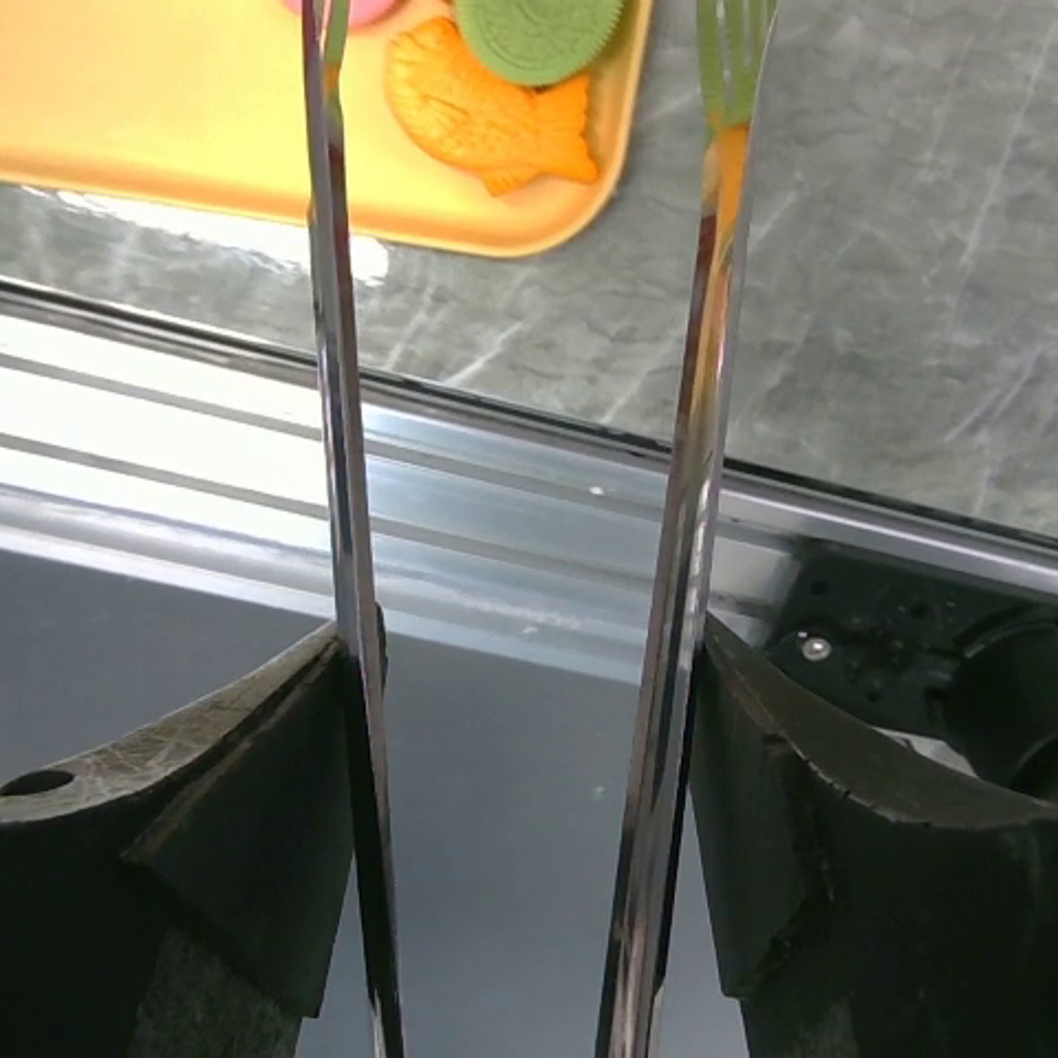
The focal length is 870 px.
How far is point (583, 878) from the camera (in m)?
0.387
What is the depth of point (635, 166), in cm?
25.8
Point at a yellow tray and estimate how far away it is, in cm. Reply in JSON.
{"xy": [168, 100], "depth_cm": 24.6}
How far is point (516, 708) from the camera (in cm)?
34.6
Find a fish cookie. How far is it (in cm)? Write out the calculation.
Location: (510, 133)
Endpoints: (386, 72), (588, 153)
Apparent size = √((588 − 386)² + (153 − 72)²) = 218 px
True size ≈ 5.9 cm
Distance = focal length × true size / apparent size = 870 × 5.9 / 218 = 23.5 cm
